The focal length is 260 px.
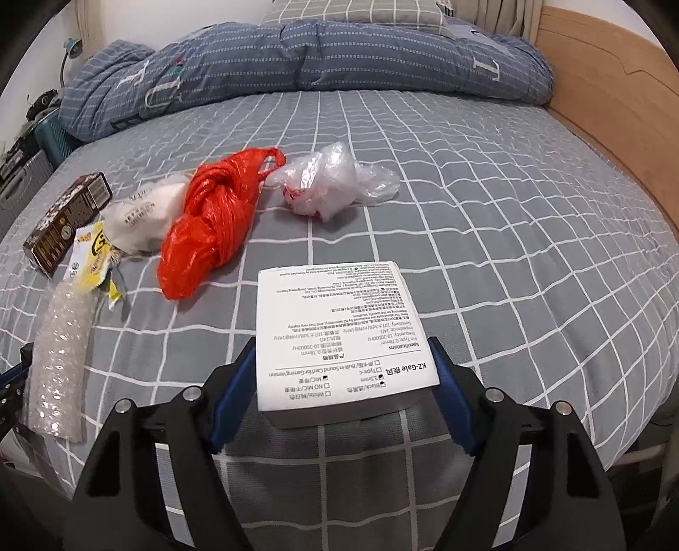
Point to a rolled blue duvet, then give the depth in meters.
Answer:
(297, 64), 0.494 meters

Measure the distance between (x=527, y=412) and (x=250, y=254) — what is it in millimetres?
187

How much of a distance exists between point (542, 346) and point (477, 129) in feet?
1.453

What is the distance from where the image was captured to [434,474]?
9.9cm

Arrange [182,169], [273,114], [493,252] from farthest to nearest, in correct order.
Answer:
1. [273,114]
2. [182,169]
3. [493,252]

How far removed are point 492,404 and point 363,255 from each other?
137 millimetres

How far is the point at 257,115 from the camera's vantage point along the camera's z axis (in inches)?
16.92

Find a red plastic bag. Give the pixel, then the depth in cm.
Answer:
(212, 225), 15.4 cm

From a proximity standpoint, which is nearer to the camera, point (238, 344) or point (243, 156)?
point (238, 344)

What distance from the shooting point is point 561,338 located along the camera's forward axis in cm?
14.6

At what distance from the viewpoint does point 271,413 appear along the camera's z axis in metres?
0.082

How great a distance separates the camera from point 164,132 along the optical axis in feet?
1.424

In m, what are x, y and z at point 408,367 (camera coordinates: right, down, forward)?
(0.024, 0.035, 0.094)

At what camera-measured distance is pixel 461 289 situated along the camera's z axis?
0.559 feet

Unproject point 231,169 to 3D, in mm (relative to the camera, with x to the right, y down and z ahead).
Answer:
(-86, -80, 171)

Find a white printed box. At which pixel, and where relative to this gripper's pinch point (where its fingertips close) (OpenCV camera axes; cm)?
[340,326], offset (-0.3, -1.6, -2.5)

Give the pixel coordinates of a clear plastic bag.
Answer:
(331,178)

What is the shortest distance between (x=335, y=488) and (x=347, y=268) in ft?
0.359

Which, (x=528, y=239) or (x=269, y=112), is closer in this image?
(x=528, y=239)

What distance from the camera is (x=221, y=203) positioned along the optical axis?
160 mm

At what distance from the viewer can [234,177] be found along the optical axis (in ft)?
0.565
